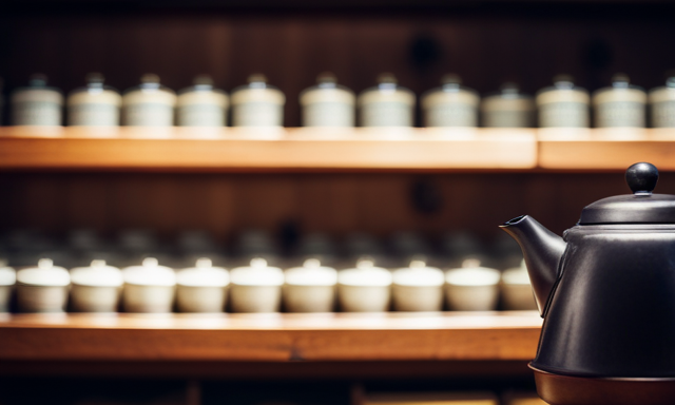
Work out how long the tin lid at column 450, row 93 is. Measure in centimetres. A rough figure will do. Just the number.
8
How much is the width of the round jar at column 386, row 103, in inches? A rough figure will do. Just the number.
3
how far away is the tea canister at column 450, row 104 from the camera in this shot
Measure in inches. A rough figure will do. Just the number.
44
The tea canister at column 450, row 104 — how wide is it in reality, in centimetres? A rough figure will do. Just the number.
9
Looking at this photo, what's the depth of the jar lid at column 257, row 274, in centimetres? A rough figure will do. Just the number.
109
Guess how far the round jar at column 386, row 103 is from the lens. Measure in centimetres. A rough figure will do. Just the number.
112
